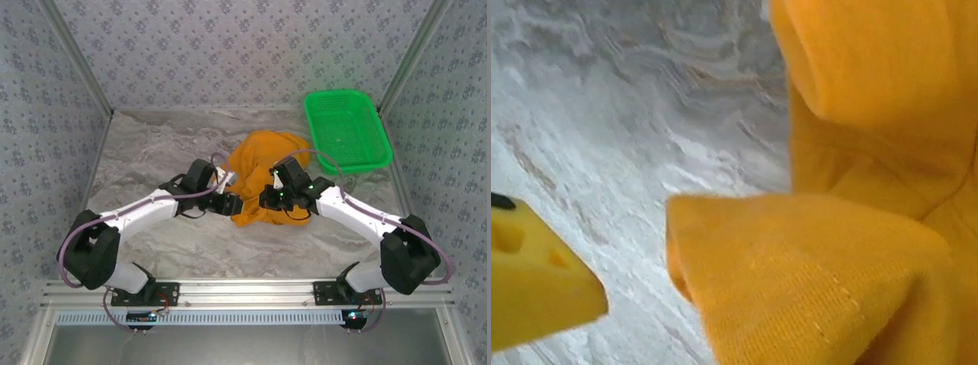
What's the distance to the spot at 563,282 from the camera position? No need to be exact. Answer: approx. 142 mm
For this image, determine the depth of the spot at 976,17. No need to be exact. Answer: approx. 140 mm
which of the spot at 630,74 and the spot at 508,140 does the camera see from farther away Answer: the spot at 508,140
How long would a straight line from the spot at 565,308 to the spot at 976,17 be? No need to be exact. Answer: approx. 137 mm
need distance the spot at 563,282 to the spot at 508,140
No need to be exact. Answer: approx. 241 mm
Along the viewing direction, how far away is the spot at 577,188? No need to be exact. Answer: approx. 312 mm
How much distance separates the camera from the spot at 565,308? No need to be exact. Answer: approx. 148 mm
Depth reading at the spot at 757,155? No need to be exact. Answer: approx. 227 mm
